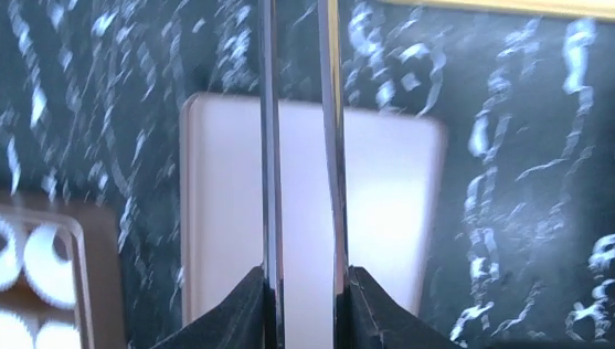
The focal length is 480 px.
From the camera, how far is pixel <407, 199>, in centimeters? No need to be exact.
37 centimeters
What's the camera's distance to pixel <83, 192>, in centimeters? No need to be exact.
44 centimeters
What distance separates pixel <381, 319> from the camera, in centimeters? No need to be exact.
10 centimeters
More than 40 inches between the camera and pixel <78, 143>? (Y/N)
N
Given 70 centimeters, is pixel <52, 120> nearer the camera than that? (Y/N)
Y
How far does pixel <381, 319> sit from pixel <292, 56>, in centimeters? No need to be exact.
30 centimeters
